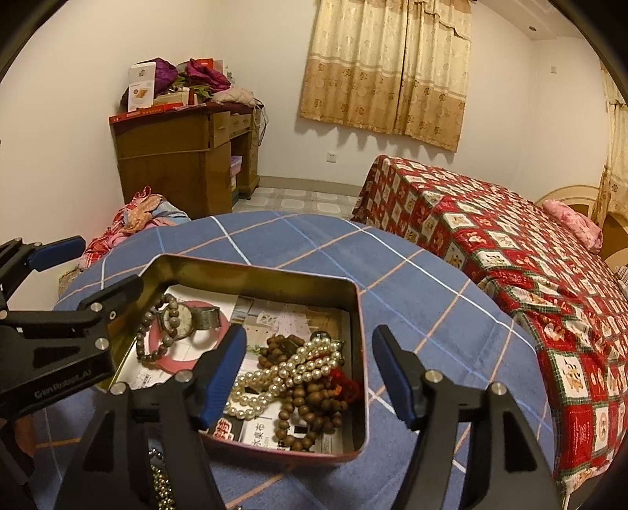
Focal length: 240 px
<question>How far off is the spot at (435,142) from whoever took this picture?</question>
<answer>180 cm</answer>
<question>How far off is the spot at (241,121) from whoever took this picture?</question>
<answer>135 cm</answer>
<question>How far off is the spot at (164,89) from whoever took this picture?</question>
<answer>88 cm</answer>
<question>How far off is the spot at (198,304) from whoever took this picture?</question>
<answer>23 cm</answer>
